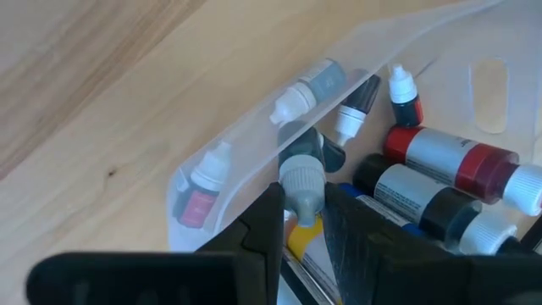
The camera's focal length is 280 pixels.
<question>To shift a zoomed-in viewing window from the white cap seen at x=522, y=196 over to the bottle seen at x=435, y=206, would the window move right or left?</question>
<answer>left</answer>
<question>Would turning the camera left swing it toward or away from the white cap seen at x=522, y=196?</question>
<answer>away from</answer>
